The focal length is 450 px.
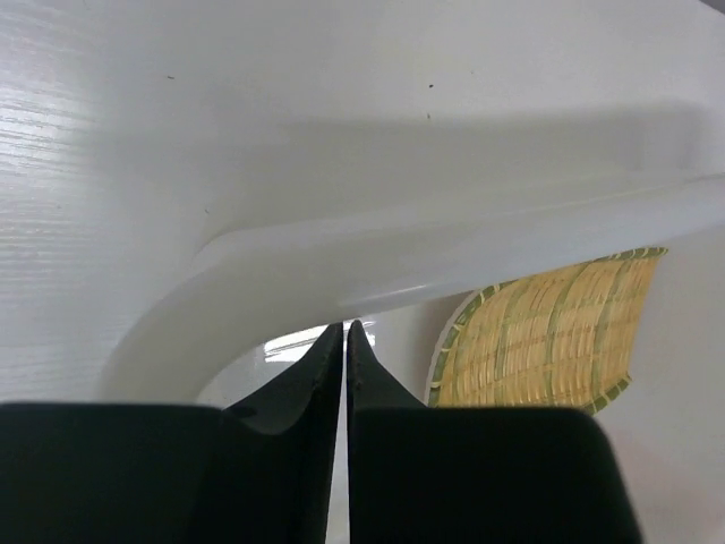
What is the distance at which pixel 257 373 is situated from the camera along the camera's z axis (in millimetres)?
232

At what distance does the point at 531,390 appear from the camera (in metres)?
0.330

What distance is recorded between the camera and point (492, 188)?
256 millimetres

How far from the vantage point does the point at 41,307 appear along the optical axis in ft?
0.576

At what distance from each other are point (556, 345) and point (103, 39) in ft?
1.043

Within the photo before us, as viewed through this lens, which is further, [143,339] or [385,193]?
[385,193]

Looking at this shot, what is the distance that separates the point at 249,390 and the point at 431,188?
0.143 meters

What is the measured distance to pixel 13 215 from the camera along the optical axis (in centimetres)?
15.9

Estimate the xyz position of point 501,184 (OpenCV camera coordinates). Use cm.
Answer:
(8.1, -5.3, 25.8)

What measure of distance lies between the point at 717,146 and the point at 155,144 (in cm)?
40.4

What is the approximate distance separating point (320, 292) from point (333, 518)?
0.094 metres

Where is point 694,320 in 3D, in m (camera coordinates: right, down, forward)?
(0.252, 0.033, 0.333)

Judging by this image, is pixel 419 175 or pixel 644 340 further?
pixel 644 340

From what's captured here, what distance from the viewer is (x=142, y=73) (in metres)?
0.160

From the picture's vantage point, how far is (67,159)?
160 millimetres

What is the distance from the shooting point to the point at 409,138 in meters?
0.220

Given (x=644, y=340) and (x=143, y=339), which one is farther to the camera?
(x=644, y=340)
